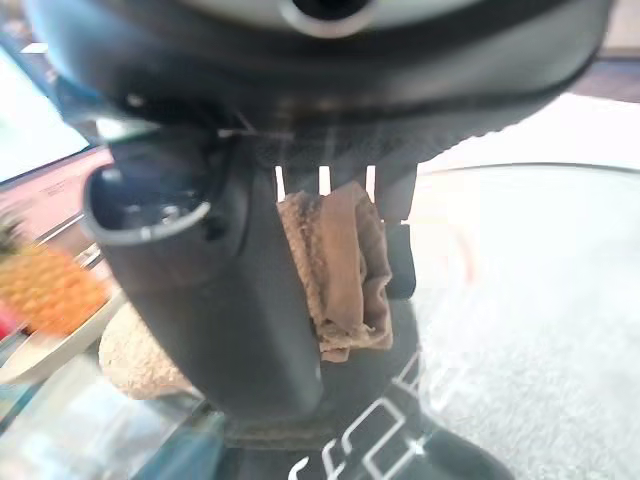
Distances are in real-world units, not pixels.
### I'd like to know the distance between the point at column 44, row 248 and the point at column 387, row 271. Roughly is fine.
It comes to 17 in.

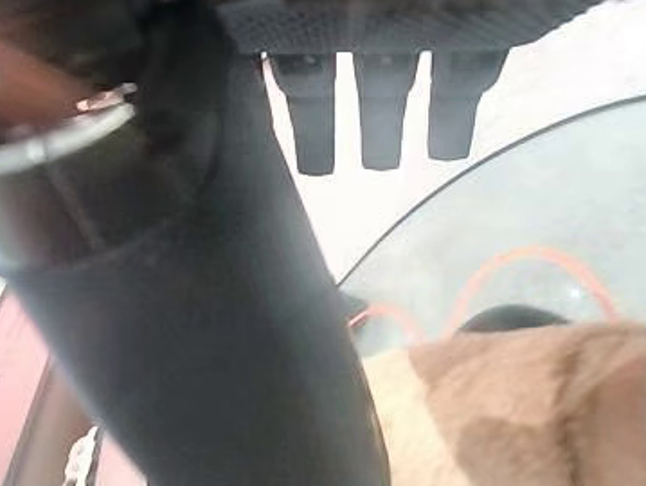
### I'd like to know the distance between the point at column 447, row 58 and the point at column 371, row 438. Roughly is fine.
It comes to 3 in.

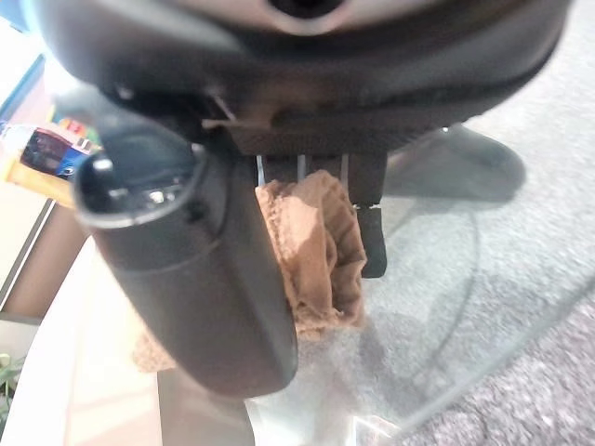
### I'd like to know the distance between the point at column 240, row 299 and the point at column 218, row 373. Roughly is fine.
It comes to 1 in.

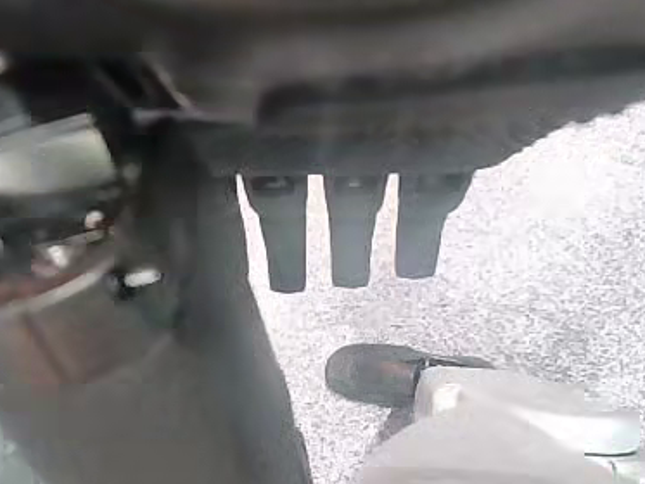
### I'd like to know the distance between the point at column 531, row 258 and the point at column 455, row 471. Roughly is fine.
It comes to 18 in.

